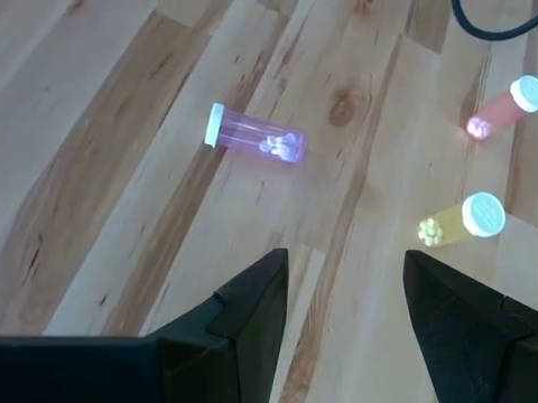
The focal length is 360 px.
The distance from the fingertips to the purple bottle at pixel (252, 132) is 16.7 centimeters.
